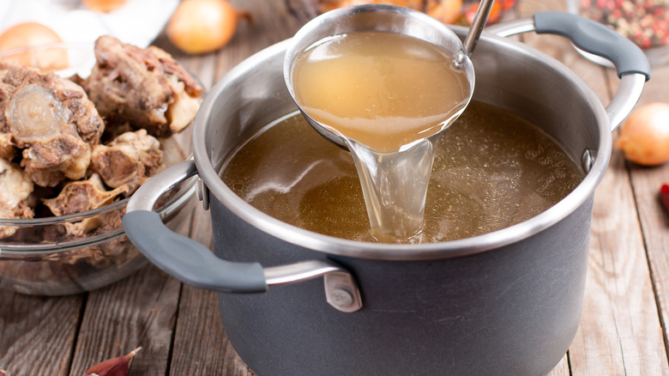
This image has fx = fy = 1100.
how far the spot at (x=92, y=176) from the pot handle @ (x=212, y=266)
(Unit: cm) Roughly is fine.
18
Along the viewing direction, how far away is the stainless steel pot rim? (Unit: cm) Roughly is fine.
54
In terms of depth, which comes first from the camera: the pot handle @ (x=212, y=266) or the spot at (x=18, y=78)?
pot handle @ (x=212, y=266)
I'd like to know which is nearer the camera: the spot at (x=92, y=176) or the gray silicone handle grip @ (x=189, y=257).
gray silicone handle grip @ (x=189, y=257)
What distance separates the gray silicone handle grip @ (x=189, y=257) from the stainless steel pot rim @ (x=399, y=250)? (Unit: cm) Roughly is fine.
10
